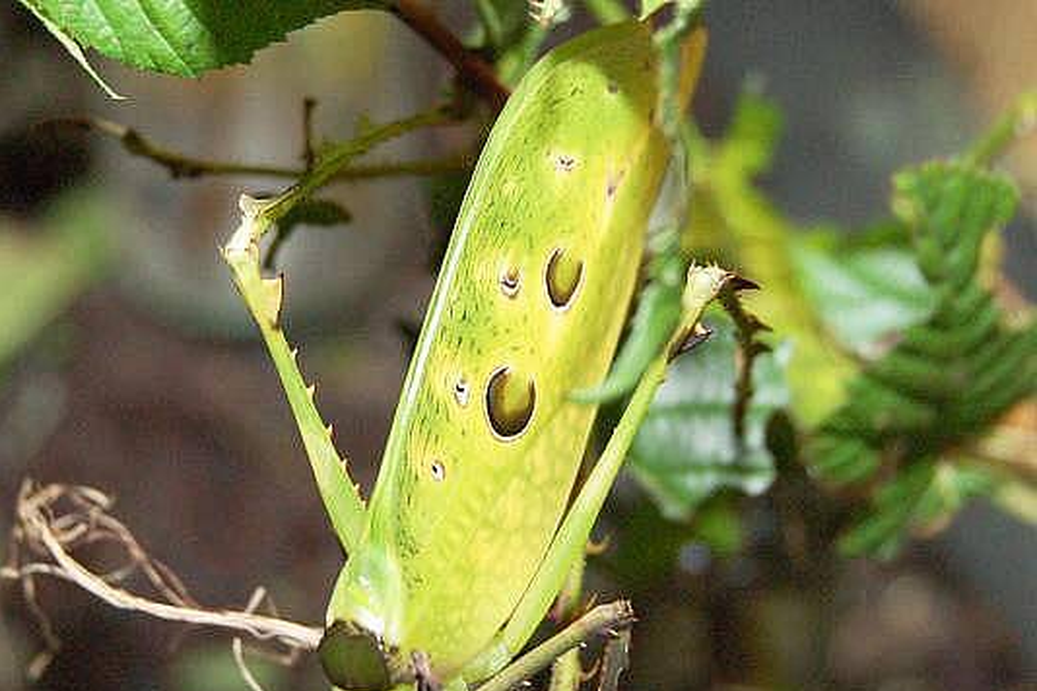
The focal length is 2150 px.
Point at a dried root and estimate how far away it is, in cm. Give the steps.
Location: (96, 526)
Edges: (14, 526), (309, 651)
Apparent span = √((309 − 14)² + (651 − 526)²) = 320 px
Real span ≈ 3.5 cm
Depth = focal length × real span / apparent span = 2150 × 3.5 / 320 = 23.5 cm
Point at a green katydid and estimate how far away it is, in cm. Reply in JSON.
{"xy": [498, 400], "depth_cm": 20.3}
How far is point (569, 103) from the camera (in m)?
0.207
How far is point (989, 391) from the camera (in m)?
0.274
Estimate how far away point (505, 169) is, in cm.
20.4
